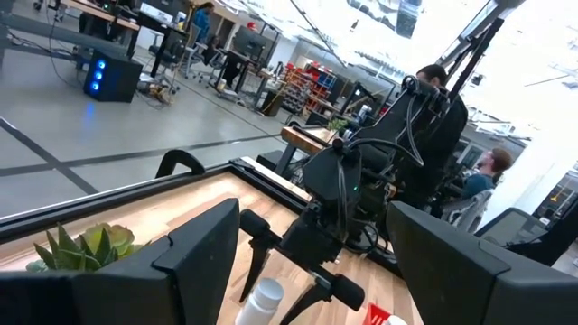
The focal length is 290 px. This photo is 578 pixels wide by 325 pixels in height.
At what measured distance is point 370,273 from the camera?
66.1 cm

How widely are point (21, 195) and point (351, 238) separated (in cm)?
179.8

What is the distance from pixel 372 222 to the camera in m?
0.739

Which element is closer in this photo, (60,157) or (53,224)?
(53,224)

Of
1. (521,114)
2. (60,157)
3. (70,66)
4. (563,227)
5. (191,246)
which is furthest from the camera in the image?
(521,114)

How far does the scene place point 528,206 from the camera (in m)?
3.400

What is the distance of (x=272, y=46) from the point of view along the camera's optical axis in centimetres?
489.9

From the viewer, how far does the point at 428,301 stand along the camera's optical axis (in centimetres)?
8.1

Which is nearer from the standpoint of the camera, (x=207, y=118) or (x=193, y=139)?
(x=193, y=139)

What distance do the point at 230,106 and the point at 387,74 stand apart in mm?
2772

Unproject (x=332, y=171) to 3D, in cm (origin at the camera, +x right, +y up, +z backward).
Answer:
(4.6, -0.7, -32.6)

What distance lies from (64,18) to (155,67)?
41.31 inches

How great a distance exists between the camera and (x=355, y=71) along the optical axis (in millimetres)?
4872

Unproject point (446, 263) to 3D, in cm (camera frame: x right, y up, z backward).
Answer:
(3.9, -2.5, -7.3)

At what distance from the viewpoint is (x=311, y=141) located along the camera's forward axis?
5.848 feet

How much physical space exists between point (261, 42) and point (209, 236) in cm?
523.4

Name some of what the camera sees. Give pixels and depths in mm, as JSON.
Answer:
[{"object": "white cap", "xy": [266, 291], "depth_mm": 356}]

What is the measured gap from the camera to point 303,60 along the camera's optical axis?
5059 millimetres
